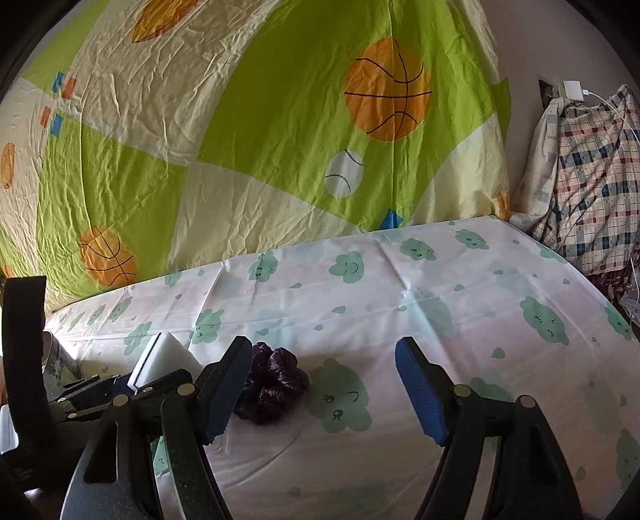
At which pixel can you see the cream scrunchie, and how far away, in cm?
I'd need a view that shows the cream scrunchie, and this one doesn't.

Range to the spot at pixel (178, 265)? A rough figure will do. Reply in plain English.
The spot at pixel (178, 265) is at a depth of 39 cm.

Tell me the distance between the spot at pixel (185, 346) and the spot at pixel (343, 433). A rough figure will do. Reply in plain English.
The spot at pixel (185, 346) and the spot at pixel (343, 433) sit about 19 cm from each other.

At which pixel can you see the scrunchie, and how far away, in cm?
(276, 384), 15 cm

